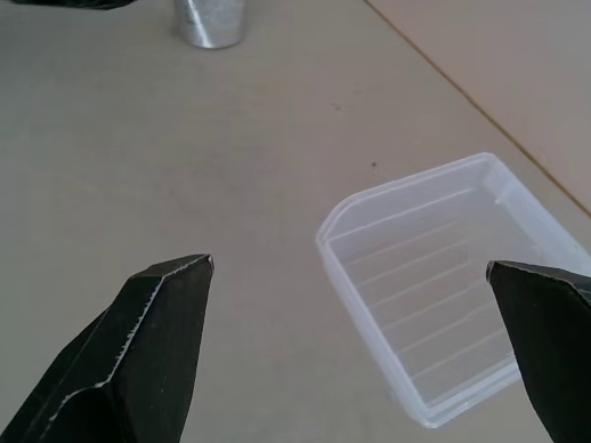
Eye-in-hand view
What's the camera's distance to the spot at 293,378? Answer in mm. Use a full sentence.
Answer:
Seen from the camera, the spot at 293,378 lies at a depth of 213 mm.
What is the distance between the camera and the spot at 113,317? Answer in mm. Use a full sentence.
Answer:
The spot at 113,317 has a depth from the camera of 68 mm.
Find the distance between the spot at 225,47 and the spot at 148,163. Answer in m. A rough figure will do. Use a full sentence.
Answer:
The segment joining the spot at 225,47 and the spot at 148,163 has a length of 0.13 m.
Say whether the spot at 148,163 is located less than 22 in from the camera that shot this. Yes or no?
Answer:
Yes.
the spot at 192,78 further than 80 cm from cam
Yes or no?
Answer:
No.
